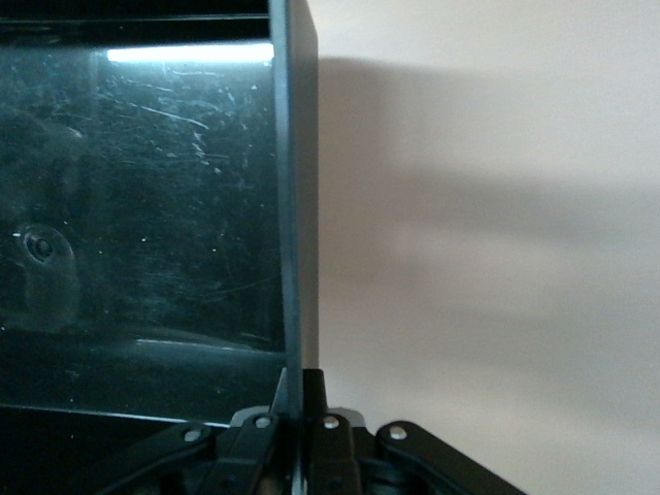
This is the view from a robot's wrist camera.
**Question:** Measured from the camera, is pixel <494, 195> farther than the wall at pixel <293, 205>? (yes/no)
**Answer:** Yes.

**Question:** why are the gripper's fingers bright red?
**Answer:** they aren't red, they're black.

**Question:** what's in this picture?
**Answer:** a black gripper is at the edge of a dark, scratched, box-like object with a shiny surface, next to a plain pale surface with soft shadows on it.

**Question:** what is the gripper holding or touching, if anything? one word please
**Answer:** box

